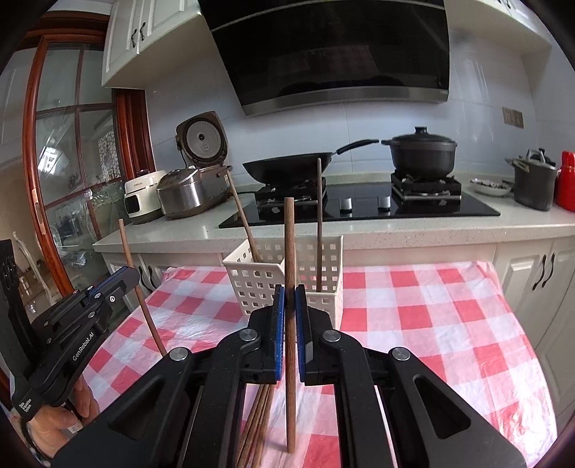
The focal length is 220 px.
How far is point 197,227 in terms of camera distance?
655mm

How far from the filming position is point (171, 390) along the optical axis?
4.6 cm

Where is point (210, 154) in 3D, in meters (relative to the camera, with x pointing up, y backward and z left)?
(0.407, -0.990, 0.385)

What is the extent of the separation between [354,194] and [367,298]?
1.370ft

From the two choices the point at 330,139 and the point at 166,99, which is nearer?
the point at 330,139

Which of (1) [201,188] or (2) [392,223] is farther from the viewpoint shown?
(1) [201,188]

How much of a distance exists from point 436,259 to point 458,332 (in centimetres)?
21.6

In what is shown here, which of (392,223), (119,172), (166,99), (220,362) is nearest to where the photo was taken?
(220,362)

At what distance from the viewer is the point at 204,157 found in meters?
1.004

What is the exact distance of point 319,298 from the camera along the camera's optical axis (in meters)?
0.260

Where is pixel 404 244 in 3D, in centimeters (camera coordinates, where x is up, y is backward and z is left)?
(-1.4, -41.8, -24.0)

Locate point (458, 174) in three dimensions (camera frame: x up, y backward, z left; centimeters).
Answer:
(30.6, -80.4, -81.1)

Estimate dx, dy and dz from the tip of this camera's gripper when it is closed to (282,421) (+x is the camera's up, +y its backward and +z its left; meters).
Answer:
(-0.179, -0.066, 0.009)

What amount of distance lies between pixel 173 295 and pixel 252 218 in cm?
30.6

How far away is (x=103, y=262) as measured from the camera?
3.200 ft

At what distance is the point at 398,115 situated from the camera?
0.787m

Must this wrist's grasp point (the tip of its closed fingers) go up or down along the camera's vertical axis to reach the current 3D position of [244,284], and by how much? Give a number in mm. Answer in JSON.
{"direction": "down", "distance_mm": 25}

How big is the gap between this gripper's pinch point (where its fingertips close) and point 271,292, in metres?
0.157

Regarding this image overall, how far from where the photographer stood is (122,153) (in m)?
1.015

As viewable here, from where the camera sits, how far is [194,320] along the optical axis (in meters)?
0.390

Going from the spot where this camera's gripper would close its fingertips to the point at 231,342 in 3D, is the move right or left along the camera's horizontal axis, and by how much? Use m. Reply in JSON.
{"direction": "left", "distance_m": 0.021}

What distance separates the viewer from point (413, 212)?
48.6cm

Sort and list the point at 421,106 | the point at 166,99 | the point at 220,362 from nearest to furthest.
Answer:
the point at 220,362
the point at 421,106
the point at 166,99

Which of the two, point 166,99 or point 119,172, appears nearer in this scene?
point 166,99

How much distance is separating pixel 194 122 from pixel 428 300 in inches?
43.49

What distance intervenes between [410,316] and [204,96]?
1.264m

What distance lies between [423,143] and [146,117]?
149.8cm
